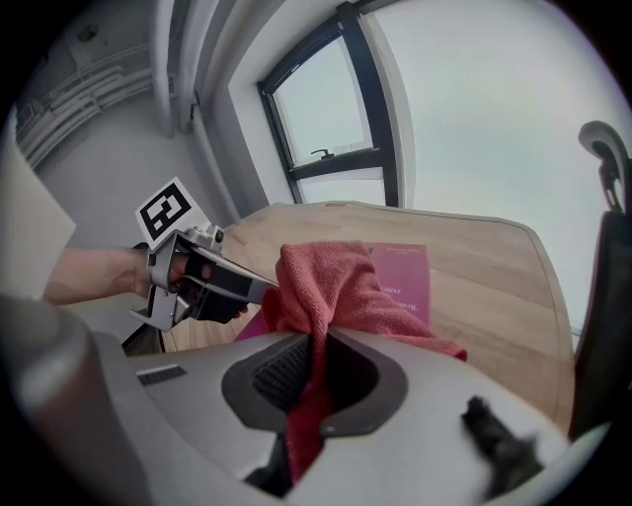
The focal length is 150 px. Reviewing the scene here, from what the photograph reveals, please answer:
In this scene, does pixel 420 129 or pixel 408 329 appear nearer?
pixel 408 329

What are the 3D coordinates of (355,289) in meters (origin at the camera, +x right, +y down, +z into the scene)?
(0.028, 0.028, 0.114)

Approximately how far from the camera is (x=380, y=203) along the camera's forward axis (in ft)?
2.902

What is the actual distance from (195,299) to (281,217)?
605 millimetres

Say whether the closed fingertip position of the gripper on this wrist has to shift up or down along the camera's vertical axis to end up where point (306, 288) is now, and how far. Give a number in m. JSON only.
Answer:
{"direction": "up", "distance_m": 0.029}

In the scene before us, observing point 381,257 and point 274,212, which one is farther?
point 274,212

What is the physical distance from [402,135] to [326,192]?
2.338 feet

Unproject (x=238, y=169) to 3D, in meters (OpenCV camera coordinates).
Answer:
(-0.834, -0.868, 1.304)

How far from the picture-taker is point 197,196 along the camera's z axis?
58.18 inches

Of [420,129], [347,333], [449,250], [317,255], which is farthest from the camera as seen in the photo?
[420,129]

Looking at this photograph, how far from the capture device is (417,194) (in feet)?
2.343

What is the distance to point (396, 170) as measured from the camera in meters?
0.634

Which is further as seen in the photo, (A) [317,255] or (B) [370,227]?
(B) [370,227]

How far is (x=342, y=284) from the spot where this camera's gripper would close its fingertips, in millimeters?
39

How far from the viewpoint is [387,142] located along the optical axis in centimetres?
58.0

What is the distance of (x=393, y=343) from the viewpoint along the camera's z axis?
0.242 feet

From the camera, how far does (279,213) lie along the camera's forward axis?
2.547 feet

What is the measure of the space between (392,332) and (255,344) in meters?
0.095

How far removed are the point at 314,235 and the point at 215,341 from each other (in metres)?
0.348

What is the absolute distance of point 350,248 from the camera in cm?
12.8

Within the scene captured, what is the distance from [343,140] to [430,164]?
1.818ft

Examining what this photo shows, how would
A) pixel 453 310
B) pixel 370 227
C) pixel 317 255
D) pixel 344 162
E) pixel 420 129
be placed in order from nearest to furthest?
pixel 317 255
pixel 453 310
pixel 370 227
pixel 420 129
pixel 344 162

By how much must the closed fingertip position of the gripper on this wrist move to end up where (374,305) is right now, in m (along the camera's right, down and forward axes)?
(0.050, -0.013, 0.001)

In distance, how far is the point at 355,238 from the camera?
1.157 feet

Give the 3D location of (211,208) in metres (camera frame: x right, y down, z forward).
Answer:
(-1.343, -0.569, 1.578)

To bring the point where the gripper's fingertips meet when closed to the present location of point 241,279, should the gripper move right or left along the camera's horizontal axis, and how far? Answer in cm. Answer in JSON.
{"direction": "left", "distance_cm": 7.1}

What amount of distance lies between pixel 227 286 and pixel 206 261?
0.113 ft
